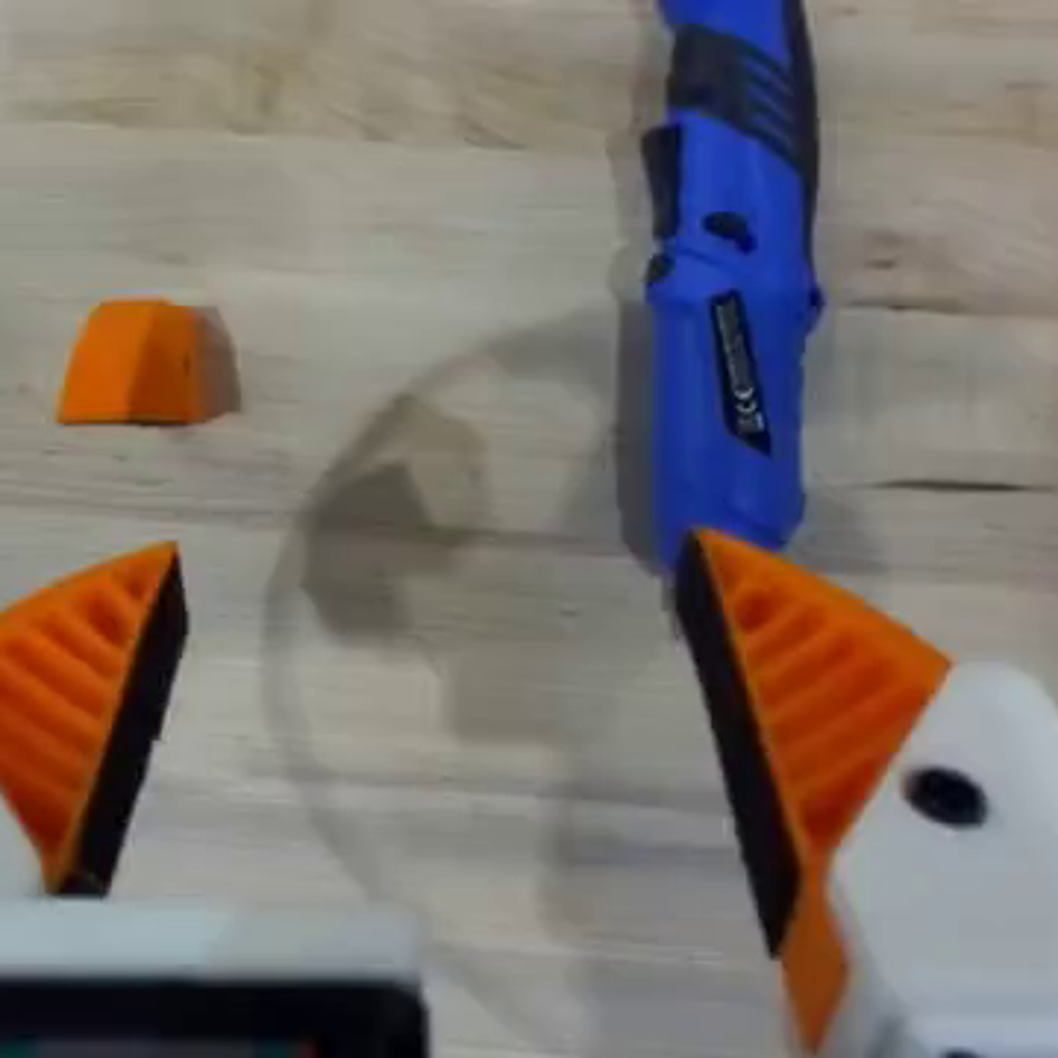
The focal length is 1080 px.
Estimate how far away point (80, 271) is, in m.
0.380
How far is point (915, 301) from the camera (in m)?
0.368
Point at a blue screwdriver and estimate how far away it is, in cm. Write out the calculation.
Pixel: (730, 160)
Edge pixels: (647, 283), (814, 280)
Size in the image = √((814 - 647)² + (283 - 280)²) = 167 px
Real size ≈ 5.2 cm
Distance = focal length × real size / size in the image = 1080 × 5.2 / 167 = 33.6 cm
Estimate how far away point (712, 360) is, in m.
0.331
